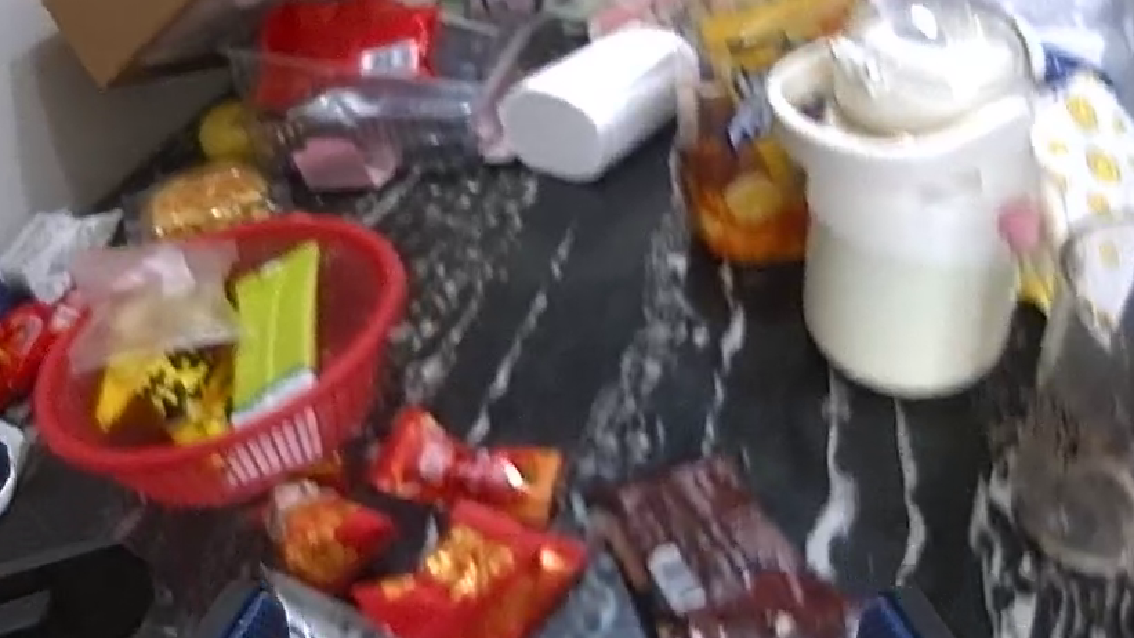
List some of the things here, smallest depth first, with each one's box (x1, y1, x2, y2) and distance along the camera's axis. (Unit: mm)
1. red snack packet: [267, 482, 398, 594]; 286 mm
2. red snack packet: [369, 407, 562, 528]; 341 mm
3. red plastic basket: [35, 215, 407, 507]; 396 mm
4. green snack packet: [231, 242, 320, 421]; 400 mm
5. white paper roll: [500, 28, 695, 182]; 499 mm

